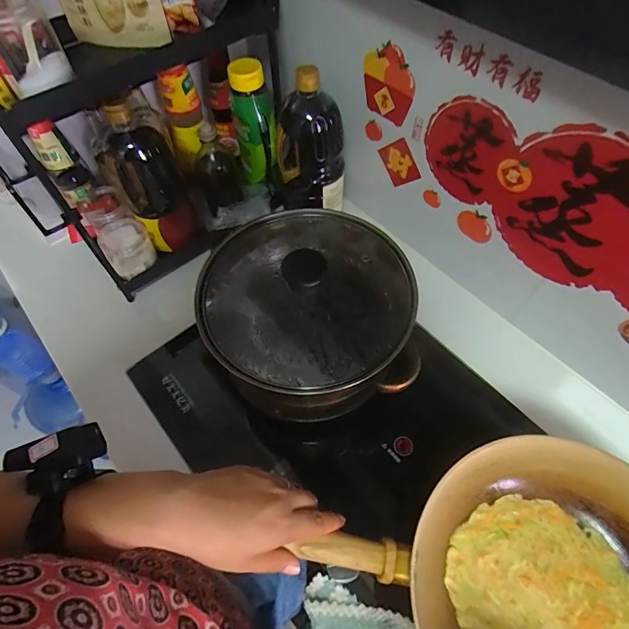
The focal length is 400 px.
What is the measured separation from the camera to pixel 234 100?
0.646 metres

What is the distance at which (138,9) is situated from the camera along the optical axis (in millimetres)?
543

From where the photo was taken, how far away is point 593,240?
0.479 meters

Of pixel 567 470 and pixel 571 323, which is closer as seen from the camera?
pixel 567 470

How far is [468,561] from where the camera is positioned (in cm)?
42.1

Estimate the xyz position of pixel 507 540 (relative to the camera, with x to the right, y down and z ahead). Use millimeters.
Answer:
(205, 240, 430)

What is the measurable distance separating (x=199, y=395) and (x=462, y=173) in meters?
1.073

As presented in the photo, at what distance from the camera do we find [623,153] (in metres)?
0.401

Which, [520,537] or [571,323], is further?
[571,323]

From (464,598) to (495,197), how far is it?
0.476 metres

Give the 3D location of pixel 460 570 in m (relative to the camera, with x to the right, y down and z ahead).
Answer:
(0.151, 0.264, 0.418)

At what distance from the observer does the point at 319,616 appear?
45.4 centimetres

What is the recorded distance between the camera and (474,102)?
494 millimetres

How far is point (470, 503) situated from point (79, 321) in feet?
2.821

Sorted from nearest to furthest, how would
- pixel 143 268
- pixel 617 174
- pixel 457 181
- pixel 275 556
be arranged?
1. pixel 275 556
2. pixel 617 174
3. pixel 457 181
4. pixel 143 268

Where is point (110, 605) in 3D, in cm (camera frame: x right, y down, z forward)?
(-12.8, 18.4, 25.5)

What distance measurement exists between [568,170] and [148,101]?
2.113 feet

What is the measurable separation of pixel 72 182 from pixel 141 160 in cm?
18.8

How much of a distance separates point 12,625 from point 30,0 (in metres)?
0.566

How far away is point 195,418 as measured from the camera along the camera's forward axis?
52.00 inches

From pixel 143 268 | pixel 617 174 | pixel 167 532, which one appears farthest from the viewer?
pixel 143 268

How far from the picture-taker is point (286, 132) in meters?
0.631
